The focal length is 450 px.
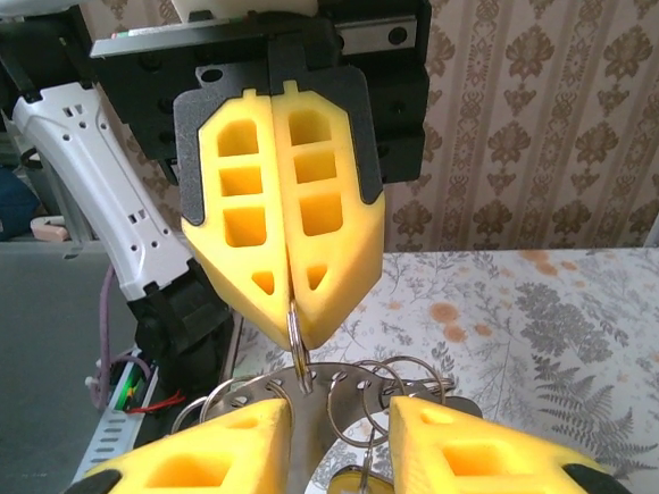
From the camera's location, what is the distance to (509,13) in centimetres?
59.4

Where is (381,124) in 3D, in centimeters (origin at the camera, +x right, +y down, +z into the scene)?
(1.9, -4.4, 15.9)

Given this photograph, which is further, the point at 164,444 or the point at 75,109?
the point at 75,109

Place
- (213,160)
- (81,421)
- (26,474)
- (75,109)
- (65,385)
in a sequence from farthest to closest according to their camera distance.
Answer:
(65,385) → (81,421) → (26,474) → (75,109) → (213,160)

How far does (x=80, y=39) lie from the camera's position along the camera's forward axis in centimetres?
37.7

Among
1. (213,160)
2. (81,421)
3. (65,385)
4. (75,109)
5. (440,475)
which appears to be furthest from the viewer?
(65,385)

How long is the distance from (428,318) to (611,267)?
32.8 centimetres

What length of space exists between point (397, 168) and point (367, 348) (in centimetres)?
41.0

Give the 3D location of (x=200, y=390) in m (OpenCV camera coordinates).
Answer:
(-0.142, 0.158, 0.488)

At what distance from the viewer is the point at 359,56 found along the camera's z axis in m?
0.144

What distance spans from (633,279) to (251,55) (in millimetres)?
719

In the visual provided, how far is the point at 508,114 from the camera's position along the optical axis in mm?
673

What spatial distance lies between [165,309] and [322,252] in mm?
343

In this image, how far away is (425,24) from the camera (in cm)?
13.8

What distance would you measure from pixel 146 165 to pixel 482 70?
0.532m

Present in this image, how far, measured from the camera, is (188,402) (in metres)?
0.478

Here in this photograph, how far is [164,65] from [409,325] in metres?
0.503

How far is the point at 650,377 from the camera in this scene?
0.506 metres

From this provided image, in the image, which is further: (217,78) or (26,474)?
(26,474)

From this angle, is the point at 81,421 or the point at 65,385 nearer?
the point at 81,421

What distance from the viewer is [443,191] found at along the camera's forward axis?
0.745 m

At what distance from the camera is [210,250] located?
107 millimetres

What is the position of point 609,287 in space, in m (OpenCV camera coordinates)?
(0.411, 0.060, 0.640)
